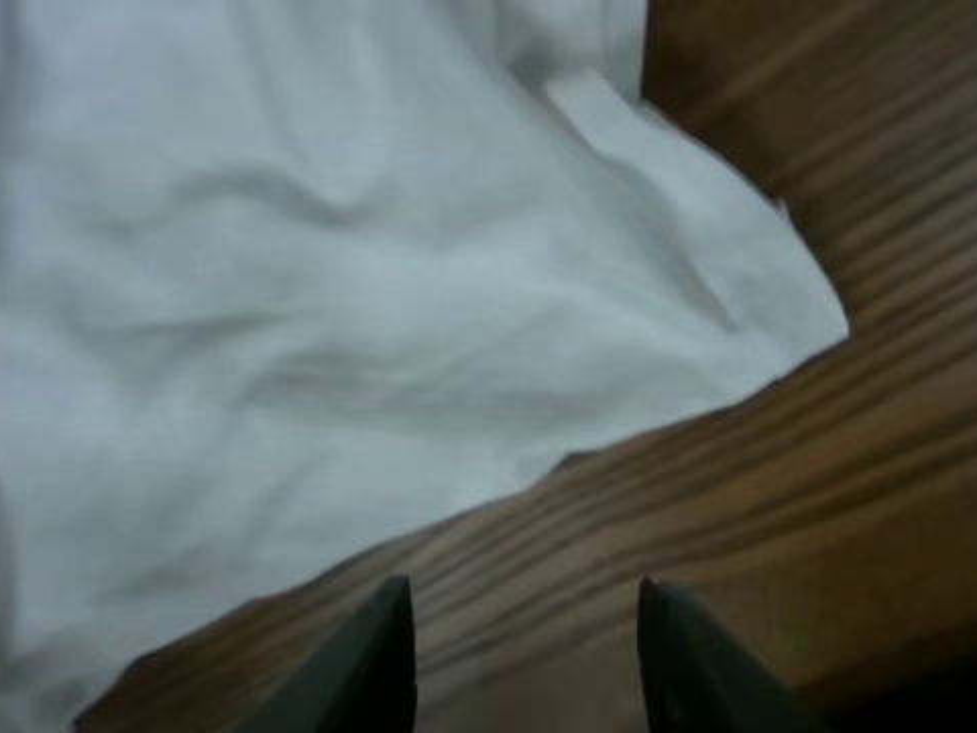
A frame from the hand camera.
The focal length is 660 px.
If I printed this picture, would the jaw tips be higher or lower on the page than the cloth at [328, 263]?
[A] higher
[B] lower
[B]
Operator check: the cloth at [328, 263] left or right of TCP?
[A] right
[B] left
[B]
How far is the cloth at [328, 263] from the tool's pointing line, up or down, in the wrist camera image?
1.7 centimeters up.
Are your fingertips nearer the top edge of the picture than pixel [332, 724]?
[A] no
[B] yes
[B]
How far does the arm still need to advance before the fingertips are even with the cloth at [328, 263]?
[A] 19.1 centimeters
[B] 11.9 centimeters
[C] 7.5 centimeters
[B]
